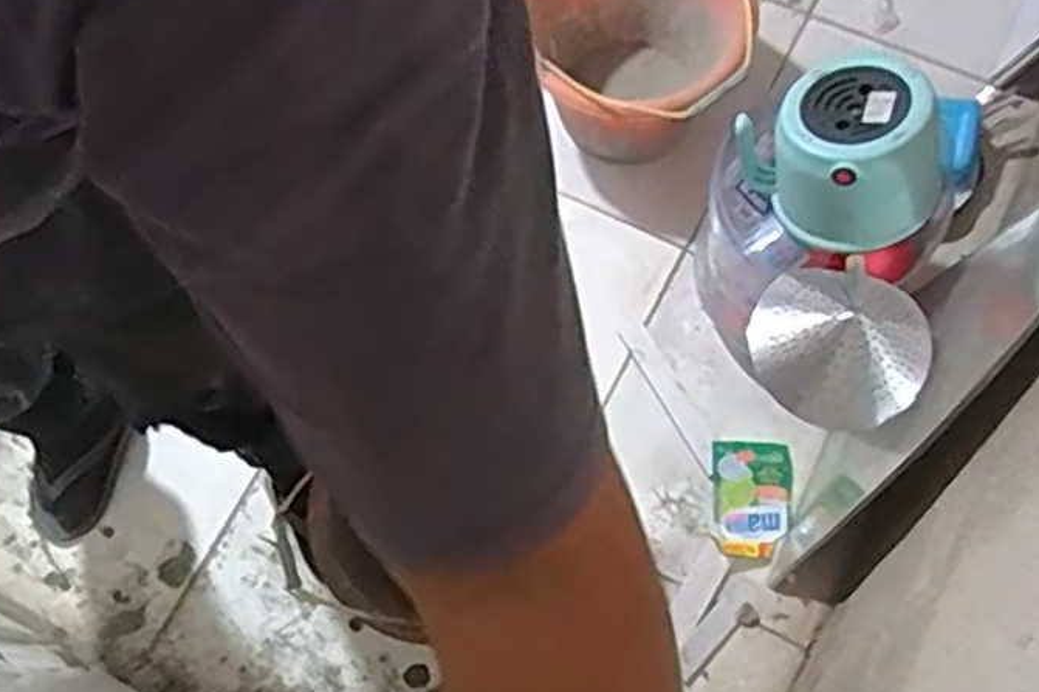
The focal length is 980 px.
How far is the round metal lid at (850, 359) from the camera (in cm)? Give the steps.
Edge pixels: (747, 350), (933, 350)
True span ~ 18.9 cm
Span in the image = 933 - 747 = 186 px
Distance = focal length * true span / span in the image = 980 * 18.9 / 186 = 99.6 cm
